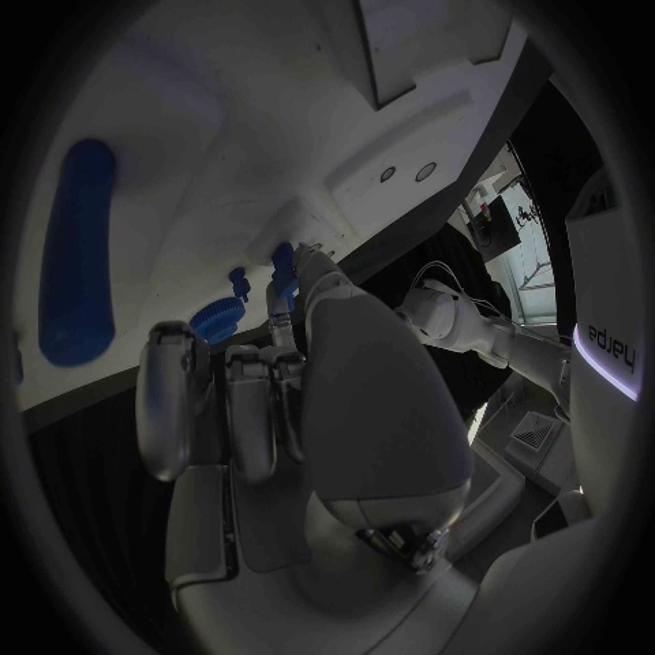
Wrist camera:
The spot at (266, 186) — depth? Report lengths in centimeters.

8.2 centimeters

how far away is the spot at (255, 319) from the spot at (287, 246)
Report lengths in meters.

0.198 meters

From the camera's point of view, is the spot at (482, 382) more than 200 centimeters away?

Nope

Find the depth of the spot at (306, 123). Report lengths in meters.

0.060 meters

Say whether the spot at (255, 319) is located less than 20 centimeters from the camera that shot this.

Nope

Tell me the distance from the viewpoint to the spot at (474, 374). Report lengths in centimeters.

110.7 centimeters

